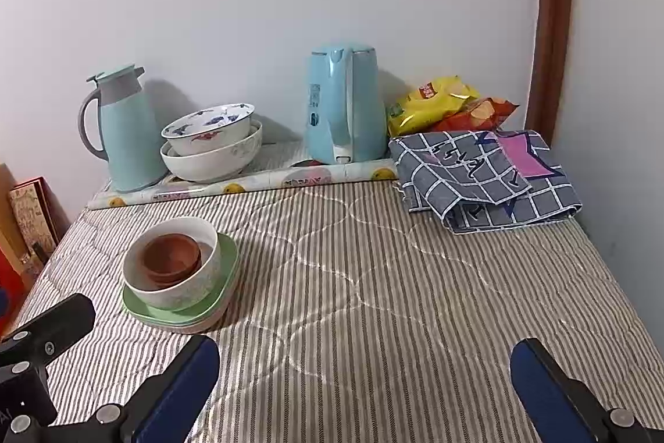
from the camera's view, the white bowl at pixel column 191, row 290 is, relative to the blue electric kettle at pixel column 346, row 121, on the left.
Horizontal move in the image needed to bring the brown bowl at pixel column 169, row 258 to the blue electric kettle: right.
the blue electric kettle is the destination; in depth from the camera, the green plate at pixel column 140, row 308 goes farther
